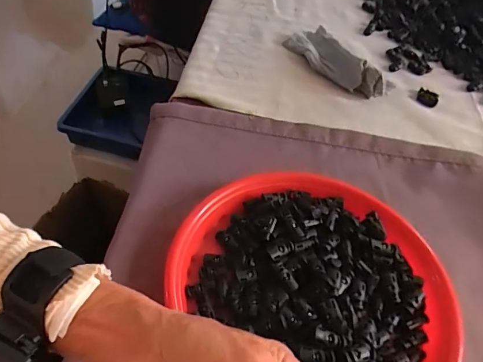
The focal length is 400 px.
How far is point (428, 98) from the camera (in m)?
0.561
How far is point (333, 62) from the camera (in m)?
0.580
